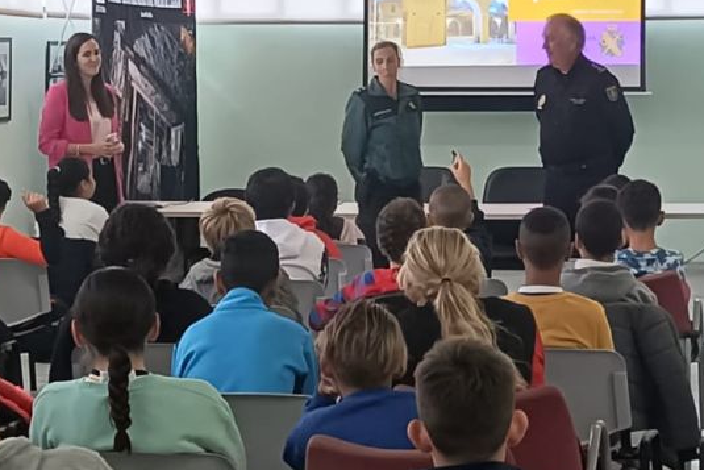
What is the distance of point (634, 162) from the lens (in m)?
12.0

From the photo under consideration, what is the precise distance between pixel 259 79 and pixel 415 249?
875 cm

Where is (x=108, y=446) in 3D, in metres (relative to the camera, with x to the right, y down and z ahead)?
(-0.48, 0.42, 3.08)

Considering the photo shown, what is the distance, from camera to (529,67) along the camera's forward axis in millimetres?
11572

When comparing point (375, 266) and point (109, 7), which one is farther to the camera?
point (109, 7)

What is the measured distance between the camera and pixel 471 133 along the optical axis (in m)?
12.1

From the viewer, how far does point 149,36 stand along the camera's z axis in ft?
34.8

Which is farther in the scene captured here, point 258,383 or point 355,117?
point 355,117

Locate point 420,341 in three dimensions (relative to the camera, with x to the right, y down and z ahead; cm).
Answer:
(16, 25, 363)

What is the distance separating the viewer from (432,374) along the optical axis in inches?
94.9

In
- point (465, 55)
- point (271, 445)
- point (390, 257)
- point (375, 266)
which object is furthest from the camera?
point (465, 55)

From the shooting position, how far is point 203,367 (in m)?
3.93

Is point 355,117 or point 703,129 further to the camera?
point 703,129

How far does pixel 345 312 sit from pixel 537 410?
22.6 inches

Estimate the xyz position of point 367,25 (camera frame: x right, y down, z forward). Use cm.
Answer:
(12, -158, 1170)

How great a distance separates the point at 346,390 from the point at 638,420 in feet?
5.14

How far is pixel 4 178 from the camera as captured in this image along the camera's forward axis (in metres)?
9.63

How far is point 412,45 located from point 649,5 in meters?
1.84

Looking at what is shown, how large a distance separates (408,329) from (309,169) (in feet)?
29.1

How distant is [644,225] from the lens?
5.60 metres

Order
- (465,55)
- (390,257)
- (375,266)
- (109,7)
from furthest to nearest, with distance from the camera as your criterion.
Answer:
(465,55)
(109,7)
(375,266)
(390,257)

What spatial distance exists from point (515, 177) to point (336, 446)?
6.86 metres

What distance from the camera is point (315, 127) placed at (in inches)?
490
